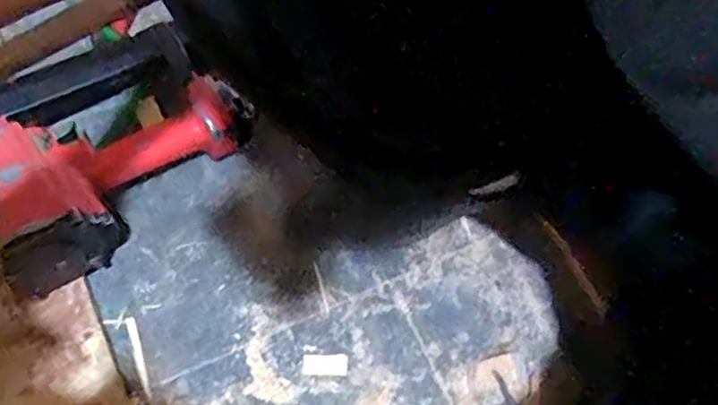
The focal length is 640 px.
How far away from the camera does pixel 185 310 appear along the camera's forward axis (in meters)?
0.607

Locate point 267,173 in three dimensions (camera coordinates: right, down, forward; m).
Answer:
(-0.095, -0.030, 0.663)

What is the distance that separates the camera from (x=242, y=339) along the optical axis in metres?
0.598

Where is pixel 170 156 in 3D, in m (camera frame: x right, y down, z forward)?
(-0.180, -0.044, 0.613)

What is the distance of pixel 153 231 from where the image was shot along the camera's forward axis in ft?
2.081

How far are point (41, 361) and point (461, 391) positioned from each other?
0.374 meters

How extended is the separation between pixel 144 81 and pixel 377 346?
0.371 meters

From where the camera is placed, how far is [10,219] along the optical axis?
0.527m

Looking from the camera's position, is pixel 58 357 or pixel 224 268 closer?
pixel 58 357

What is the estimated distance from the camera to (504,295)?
626 millimetres

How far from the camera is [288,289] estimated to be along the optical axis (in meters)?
0.619

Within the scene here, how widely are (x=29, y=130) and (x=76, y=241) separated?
0.135m

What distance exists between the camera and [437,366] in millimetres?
596

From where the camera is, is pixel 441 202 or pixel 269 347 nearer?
pixel 269 347

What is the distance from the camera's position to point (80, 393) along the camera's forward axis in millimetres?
555

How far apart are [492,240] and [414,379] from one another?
0.161m

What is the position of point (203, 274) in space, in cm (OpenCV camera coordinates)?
(-15.1, 7.0, 62.2)

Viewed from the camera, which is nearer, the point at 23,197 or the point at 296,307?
the point at 23,197

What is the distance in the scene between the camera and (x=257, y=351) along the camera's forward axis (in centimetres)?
59.2

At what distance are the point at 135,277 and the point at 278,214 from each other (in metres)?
0.149

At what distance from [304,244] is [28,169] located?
10.16 inches
